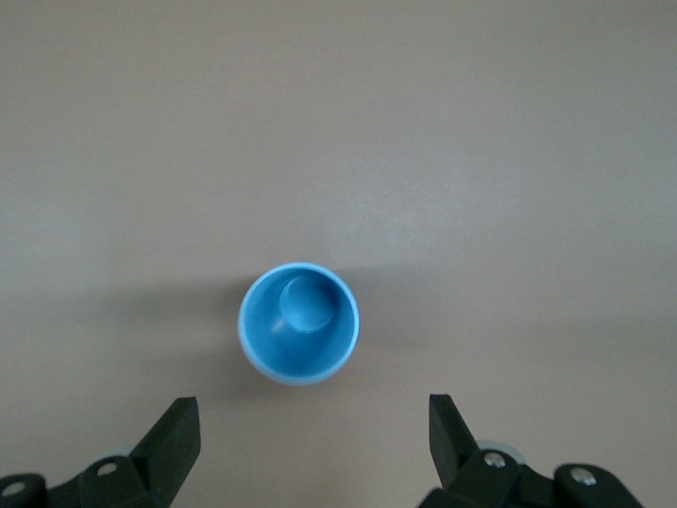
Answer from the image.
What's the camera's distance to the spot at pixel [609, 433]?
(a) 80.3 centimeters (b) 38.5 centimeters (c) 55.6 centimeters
b
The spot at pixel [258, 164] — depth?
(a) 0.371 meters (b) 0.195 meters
a
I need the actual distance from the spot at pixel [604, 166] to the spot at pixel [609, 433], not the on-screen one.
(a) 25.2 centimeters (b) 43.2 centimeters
a
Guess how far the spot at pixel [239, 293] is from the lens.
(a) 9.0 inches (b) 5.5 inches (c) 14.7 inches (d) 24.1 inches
c
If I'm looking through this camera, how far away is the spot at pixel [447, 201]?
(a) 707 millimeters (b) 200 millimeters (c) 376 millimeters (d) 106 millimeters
c
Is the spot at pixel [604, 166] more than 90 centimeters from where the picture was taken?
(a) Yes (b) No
b
